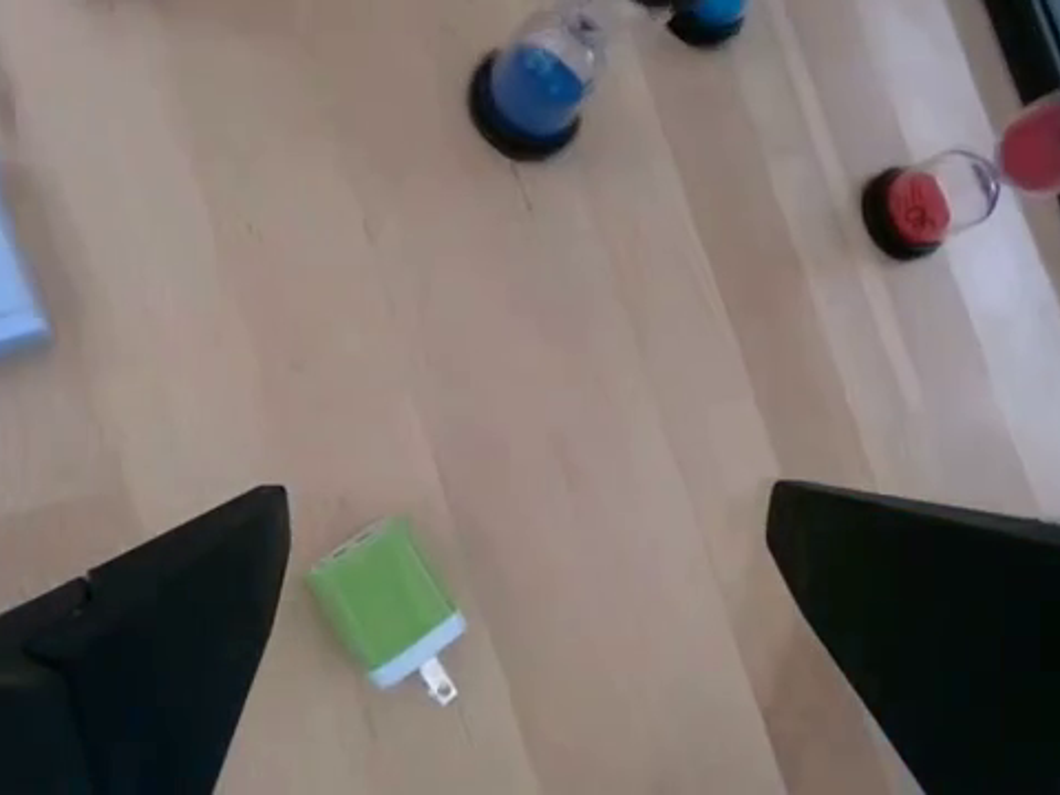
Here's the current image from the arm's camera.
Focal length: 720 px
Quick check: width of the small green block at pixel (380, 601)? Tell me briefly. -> Roughly 31 millimeters.
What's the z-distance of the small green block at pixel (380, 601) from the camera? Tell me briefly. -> Depth: 201 millimeters.
